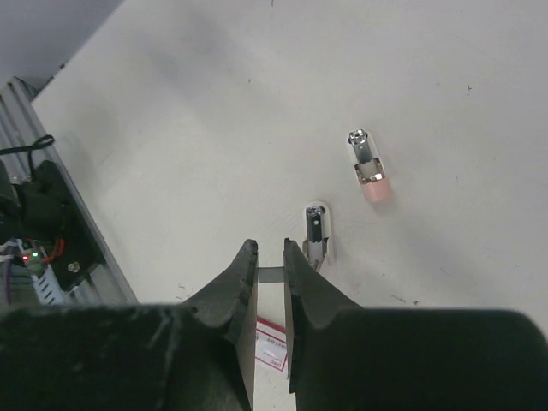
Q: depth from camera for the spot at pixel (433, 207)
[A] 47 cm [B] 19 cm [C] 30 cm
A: C
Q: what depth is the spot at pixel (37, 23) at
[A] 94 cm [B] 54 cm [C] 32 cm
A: B
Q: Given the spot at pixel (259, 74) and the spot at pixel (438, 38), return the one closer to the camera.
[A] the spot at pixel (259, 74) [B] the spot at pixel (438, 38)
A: B
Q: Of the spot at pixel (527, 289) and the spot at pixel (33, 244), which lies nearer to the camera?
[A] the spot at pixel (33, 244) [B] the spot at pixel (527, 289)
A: B
